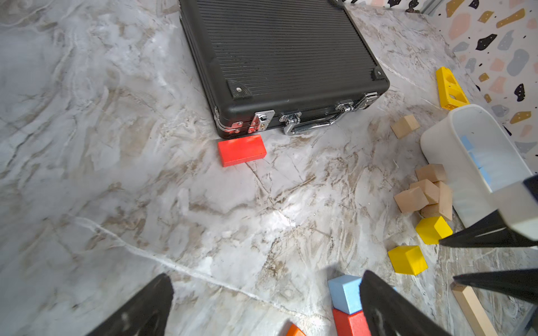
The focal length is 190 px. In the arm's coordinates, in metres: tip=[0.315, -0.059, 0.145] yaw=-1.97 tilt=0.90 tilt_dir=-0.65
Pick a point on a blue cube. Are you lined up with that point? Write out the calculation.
Blue cube: at (342, 285)
Where the gripper would land if it went straight down: (230, 269)
Gap right in the picture ≈ 0.126 m
Gap up in the picture ≈ -0.018 m
Picture right, in the arm's axes = (cos(yaw), sin(yaw)) = (cos(-1.97), sin(-1.97)) = (-0.389, -0.921)
Picture up, in the arm's axes = (-sin(yaw), cos(yaw)) = (0.921, -0.389)
Move = gap right × picture right + gap up × picture up = 0.126 × (-0.389, -0.921) + (-0.018) × (0.921, -0.389) = (-0.066, -0.109) m
Goal = tip + move = (0.315, -0.059) + (-0.066, -0.109) = (0.249, -0.168) m
Distance to move = √((-0.066)² + (-0.109)²) = 0.127 m
Lined up (within 0.02 m)? 0.127 ≥ 0.02, so no
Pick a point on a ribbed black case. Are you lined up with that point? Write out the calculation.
Ribbed black case: at (284, 58)
Where the gripper would land if it went straight down: (230, 269)
Gap right in the picture ≈ 0.048 m
Gap up in the picture ≈ 0.246 m
Picture right, in the arm's axes = (cos(yaw), sin(yaw)) = (cos(-1.97), sin(-1.97)) = (-0.389, -0.921)
Picture up, in the arm's axes = (-sin(yaw), cos(yaw)) = (0.921, -0.389)
Move = gap right × picture right + gap up × picture up = 0.048 × (-0.389, -0.921) + 0.246 × (0.921, -0.389) = (0.208, -0.140) m
Goal = tip + move = (0.315, -0.059) + (0.208, -0.140) = (0.523, -0.199) m
Distance to move = √(0.208² + (-0.140)²) = 0.251 m
Lined up (within 0.02 m)? 0.251 ≥ 0.02, so no
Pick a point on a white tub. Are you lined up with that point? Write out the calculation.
White tub: at (469, 169)
Where the gripper would land if it went straight down: (230, 269)
Gap right in the picture ≈ 0.379 m
Gap up in the picture ≈ 0.136 m
Picture right, in the arm's axes = (cos(yaw), sin(yaw)) = (cos(-1.97), sin(-1.97)) = (-0.389, -0.921)
Picture up, in the arm's axes = (-sin(yaw), cos(yaw)) = (0.921, -0.389)
Move = gap right × picture right + gap up × picture up = 0.379 × (-0.389, -0.921) + 0.136 × (0.921, -0.389) = (-0.022, -0.402) m
Goal = tip + move = (0.315, -0.059) + (-0.022, -0.402) = (0.293, -0.461) m
Distance to move = √((-0.022)² + (-0.402)²) = 0.403 m
Lined up (within 0.02 m)? 0.403 ≥ 0.02, so no
